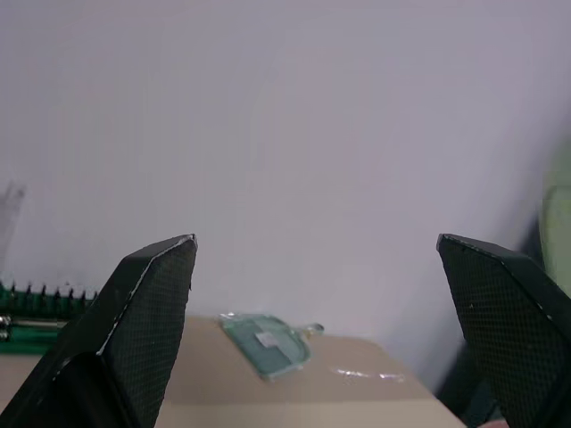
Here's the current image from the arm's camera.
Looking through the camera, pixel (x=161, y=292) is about 7.6 centimetres away.
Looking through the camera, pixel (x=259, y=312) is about 69.0 centimetres away.
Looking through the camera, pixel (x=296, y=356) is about 60.6 centimetres away.
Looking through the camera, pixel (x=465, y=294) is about 8.8 centimetres away.
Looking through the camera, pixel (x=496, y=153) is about 84.0 centimetres away.
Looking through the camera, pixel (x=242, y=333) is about 61.3 centimetres away.
